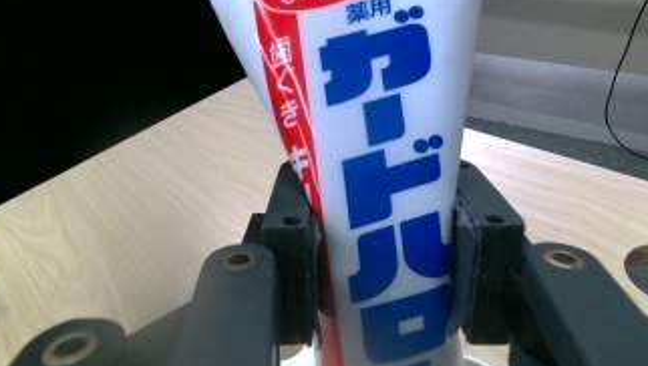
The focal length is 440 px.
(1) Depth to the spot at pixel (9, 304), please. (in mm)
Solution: 370 mm
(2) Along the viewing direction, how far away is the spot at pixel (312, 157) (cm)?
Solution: 7.9 cm
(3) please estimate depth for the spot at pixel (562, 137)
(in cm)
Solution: 135.9 cm
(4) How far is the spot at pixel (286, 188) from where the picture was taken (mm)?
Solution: 89 mm
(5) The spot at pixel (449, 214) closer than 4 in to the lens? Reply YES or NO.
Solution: YES
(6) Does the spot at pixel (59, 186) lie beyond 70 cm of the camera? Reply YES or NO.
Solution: NO
